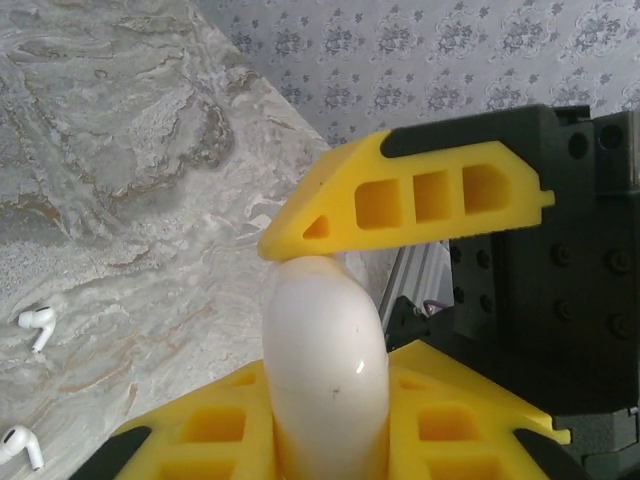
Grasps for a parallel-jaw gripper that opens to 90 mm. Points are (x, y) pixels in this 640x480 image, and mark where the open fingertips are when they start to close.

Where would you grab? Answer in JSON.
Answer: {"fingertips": [[8, 331], [63, 312]]}

